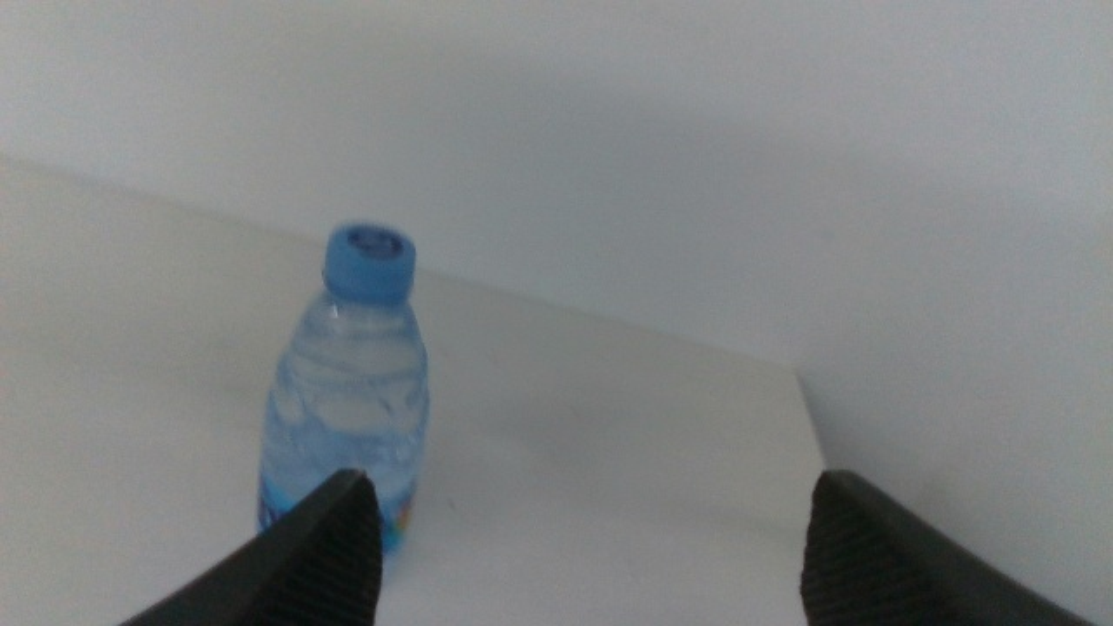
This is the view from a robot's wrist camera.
If the blue cap at pixel [373, 253] were pushed sideways toward the image's middle, would it go right or left?
=> Right.
Assuming x increases rightward, does the bottle at pixel [322, 442] have a smaller x-coordinate than the image's centre pixel?
=> Yes.
With pixel rows counted downward from the top edge, which has the smaller row number, the blue cap at pixel [373, 253] or the bottle at pixel [322, 442]?
=> The blue cap.
Compared with the spot now at the image centre, does the bottle at pixel [322, 442] slip out of the picture later or earlier when the camera turns right?
=> Earlier.
